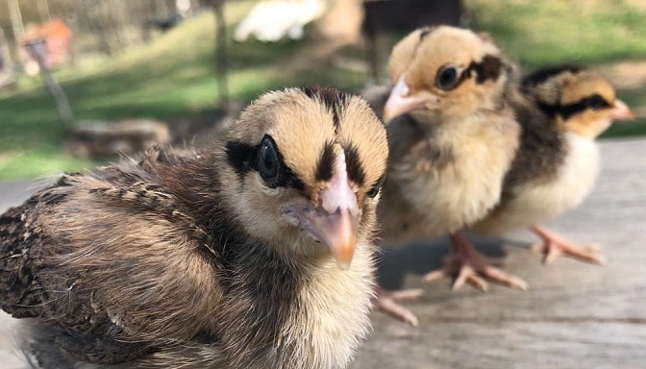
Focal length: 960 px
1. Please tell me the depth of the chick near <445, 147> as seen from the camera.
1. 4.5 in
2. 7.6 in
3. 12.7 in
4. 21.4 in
3. 12.7 in
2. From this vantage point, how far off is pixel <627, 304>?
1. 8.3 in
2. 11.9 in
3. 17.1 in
2. 11.9 in
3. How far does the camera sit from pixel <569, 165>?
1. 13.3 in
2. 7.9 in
1. 13.3 in
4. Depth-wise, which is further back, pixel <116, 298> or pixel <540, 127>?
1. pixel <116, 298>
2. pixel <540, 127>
2. pixel <540, 127>
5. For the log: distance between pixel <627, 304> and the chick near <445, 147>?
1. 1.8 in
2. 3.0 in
2. 3.0 in
